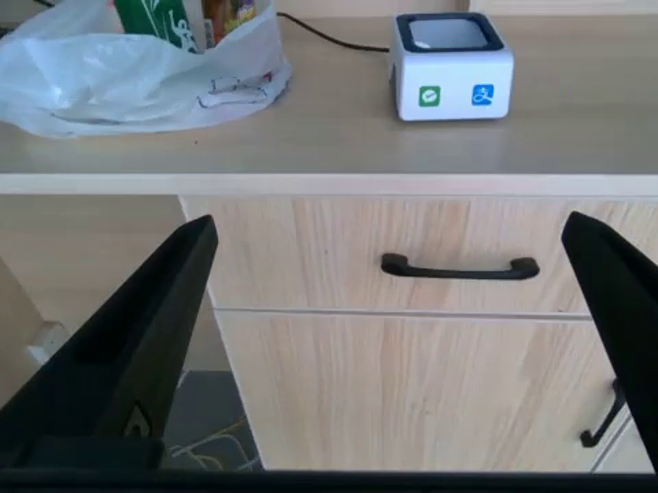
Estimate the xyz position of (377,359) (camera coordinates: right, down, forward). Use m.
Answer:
(0.052, 0.121, 0.473)

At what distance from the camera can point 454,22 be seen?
41.3 cm

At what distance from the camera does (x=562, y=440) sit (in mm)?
557

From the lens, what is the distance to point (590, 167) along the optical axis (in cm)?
32.0

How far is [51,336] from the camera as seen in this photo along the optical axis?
1.257 meters

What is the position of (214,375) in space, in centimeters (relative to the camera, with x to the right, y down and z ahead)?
(-32.0, 36.5, 128.1)

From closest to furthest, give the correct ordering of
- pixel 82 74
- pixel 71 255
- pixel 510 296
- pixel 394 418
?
1. pixel 82 74
2. pixel 510 296
3. pixel 394 418
4. pixel 71 255

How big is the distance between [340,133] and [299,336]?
206 mm

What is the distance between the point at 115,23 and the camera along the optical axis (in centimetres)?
45.7

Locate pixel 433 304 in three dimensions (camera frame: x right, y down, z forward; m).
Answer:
(0.098, 0.055, 0.414)

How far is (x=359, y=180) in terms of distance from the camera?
327 mm

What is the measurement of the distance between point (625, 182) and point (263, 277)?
0.301 metres

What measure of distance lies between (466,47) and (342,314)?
26.5cm

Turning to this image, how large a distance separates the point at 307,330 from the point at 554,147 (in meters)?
0.280

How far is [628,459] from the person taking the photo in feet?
1.901

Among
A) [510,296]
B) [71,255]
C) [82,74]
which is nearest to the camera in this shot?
[82,74]

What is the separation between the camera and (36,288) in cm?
118.7

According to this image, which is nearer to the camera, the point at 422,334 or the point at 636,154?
the point at 636,154

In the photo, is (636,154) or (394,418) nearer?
(636,154)

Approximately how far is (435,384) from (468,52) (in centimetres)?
34.2

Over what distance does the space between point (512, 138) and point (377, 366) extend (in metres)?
0.268

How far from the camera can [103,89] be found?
0.333 meters

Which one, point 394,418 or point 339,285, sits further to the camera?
point 394,418
